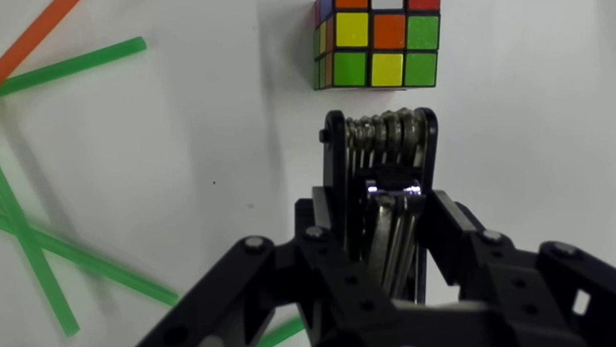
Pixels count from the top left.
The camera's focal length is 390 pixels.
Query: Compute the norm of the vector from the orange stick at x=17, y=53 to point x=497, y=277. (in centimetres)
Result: About 24.4 centimetres apart.
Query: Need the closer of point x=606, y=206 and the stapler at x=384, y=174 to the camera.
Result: Pretty sure it's the stapler at x=384, y=174.
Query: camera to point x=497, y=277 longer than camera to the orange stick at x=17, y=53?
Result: No.
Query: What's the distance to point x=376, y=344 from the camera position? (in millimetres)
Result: Depth: 75 millimetres.
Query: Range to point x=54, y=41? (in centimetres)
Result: Maybe 21.8 centimetres.
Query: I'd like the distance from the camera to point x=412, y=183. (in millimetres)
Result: It's about 156 millimetres away.
